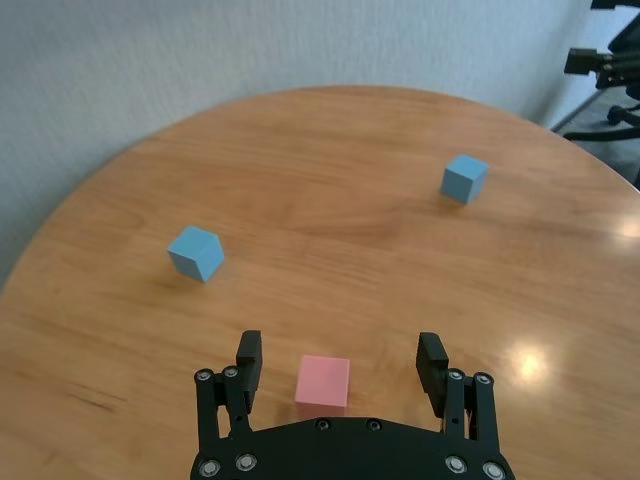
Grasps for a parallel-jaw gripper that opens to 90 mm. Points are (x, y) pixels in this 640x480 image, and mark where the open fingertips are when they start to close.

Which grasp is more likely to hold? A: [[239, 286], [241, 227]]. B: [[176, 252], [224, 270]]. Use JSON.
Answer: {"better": "B", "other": "slips"}

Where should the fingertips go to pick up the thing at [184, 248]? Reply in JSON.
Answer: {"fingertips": [[174, 282], [220, 241]]}

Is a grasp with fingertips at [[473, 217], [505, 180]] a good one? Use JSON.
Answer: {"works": false, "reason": "slips"}

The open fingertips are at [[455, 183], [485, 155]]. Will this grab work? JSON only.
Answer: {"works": false, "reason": "finger_hits_object"}

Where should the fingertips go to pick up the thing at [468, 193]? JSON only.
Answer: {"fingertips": [[455, 209], [489, 174]]}

